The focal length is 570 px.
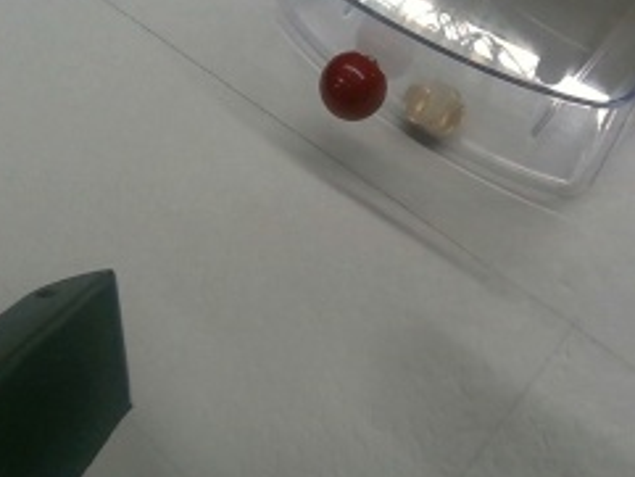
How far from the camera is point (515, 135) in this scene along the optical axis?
0.554ft

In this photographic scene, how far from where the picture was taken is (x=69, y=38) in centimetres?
20.9

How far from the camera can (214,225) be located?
0.170 m

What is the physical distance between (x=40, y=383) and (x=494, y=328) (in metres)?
0.110

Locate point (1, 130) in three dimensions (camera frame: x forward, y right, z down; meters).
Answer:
(0.196, -0.104, -0.036)

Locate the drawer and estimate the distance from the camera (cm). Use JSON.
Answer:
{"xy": [507, 46], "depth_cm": 18.3}

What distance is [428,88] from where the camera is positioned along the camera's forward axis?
178 millimetres

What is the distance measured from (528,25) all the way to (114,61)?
140mm

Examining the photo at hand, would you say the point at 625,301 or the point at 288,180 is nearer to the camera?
the point at 625,301

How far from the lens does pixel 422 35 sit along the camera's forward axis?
0.620 ft

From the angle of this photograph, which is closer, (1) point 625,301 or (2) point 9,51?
(1) point 625,301

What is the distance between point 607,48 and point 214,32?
0.130 meters

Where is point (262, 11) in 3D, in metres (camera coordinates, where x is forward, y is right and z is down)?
(0.202, -0.019, -0.079)

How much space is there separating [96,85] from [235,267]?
3.39 inches

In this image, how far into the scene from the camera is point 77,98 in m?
0.197

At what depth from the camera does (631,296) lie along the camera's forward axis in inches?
5.70

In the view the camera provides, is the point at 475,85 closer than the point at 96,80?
Yes

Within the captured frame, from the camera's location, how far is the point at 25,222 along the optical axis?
18.0cm
